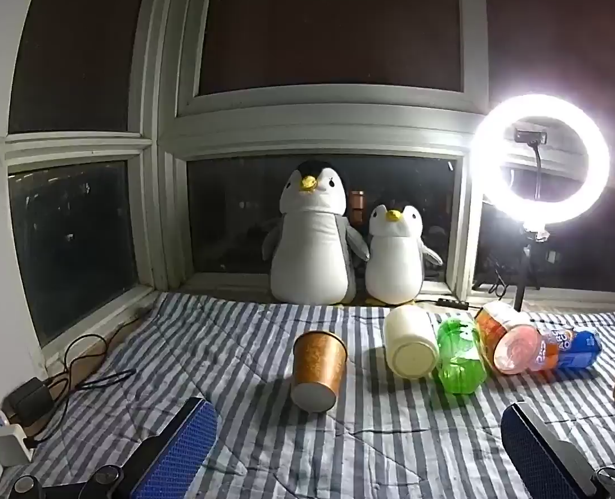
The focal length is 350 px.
How much greater is the camera distance to the spot at pixel (388, 88) than to the spot at pixel (172, 355)? Roughly is fine. Reply in plain English. The spot at pixel (388, 88) is farther by 147 millimetres.
How much greater is the camera distance to the spot at pixel (347, 48) than to the spot at pixel (222, 466)? Roughly is fine. Reply in plain English. The spot at pixel (347, 48) is farther by 384 millimetres.
How much greater is the camera distance to the spot at pixel (221, 219) than to the spot at pixel (467, 86)? Roughly is fine. Reply in plain English. The spot at pixel (221, 219) is farther by 239 millimetres.
Distance of the spot at pixel (132, 73) from the lens? Roughly is fine. Reply in plain English. I'd estimate 698 millimetres.
Distance between the spot at pixel (132, 73) and the spot at pixel (347, 48) please
Roughly is fine. Reply in plain English. About 512 millimetres apart.
How far is the spot at pixel (172, 355) to the spot at pixel (388, 88)? Roughly is fine. Reply in plain English. Best guess: 657 millimetres.
I want to know how far the spot at pixel (467, 86) is from the spot at pixel (221, 219). Roughly is fine. Reply in plain English. Somewhere around 661 millimetres.
